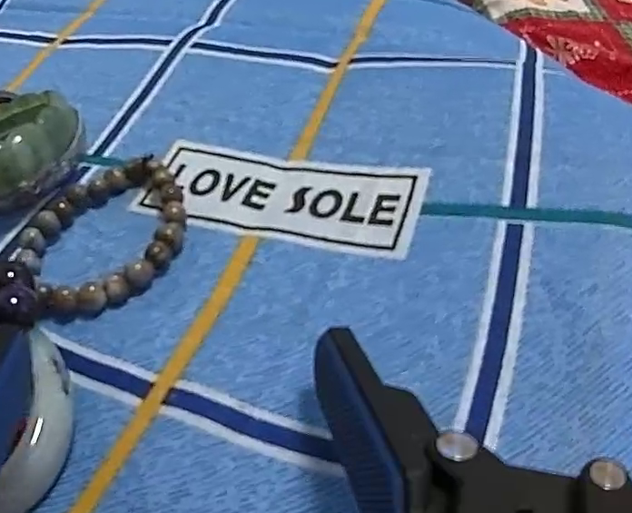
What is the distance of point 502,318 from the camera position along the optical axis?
0.14 meters

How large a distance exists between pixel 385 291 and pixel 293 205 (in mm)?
46

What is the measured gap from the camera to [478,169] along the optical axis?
0.17m

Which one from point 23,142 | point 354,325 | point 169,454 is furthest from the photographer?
point 23,142

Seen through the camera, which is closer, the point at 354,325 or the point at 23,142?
the point at 354,325

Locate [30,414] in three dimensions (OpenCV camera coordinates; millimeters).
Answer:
(-65, 40, 116)

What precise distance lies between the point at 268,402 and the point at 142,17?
0.22 m

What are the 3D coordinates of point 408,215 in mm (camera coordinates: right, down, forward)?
(28, -12, 168)

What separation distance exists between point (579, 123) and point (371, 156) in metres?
0.07

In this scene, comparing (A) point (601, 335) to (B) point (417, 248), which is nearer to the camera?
(A) point (601, 335)

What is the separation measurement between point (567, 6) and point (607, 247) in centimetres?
24.6

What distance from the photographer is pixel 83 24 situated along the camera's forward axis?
0.867ft

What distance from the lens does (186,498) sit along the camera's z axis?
0.380 ft

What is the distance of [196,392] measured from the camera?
136 millimetres

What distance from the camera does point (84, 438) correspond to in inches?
5.03

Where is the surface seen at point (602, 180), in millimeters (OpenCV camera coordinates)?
(91, -20, 157)

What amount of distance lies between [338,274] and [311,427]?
0.05 m

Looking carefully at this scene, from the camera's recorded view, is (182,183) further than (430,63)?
No

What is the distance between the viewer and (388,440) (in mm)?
88

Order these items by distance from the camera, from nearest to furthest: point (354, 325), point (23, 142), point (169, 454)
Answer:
point (169, 454) < point (354, 325) < point (23, 142)

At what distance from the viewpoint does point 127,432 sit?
0.13m

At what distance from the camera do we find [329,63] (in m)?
0.23

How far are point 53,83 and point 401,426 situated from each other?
0.23 m
